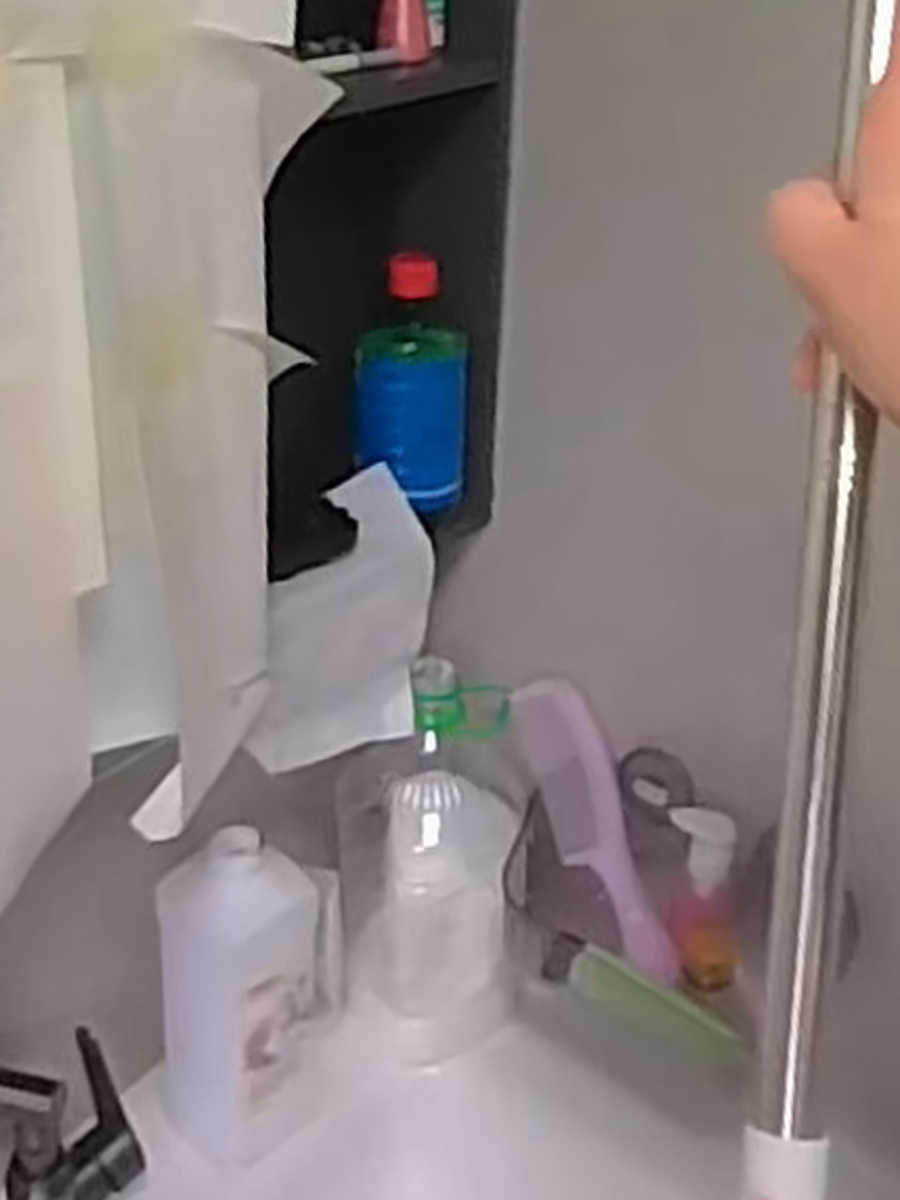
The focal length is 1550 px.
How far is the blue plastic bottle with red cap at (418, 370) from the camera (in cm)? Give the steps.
Opposite edges: (424, 252), (424, 520)
Physical size ~ 17.3 cm
Apparent size = 520 - 252 = 268 px
Distance from the camera = focal length * physical size / apparent size = 1550 * 17.3 / 268 = 100.1 cm
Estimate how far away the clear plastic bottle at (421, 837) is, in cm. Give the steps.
Opposite edges: (431, 658), (431, 1064)
Physical size ~ 28.3 cm
Apparent size = 1064 - 658 = 406 px
Distance from the camera = focal length * physical size / apparent size = 1550 * 28.3 / 406 = 108.0 cm
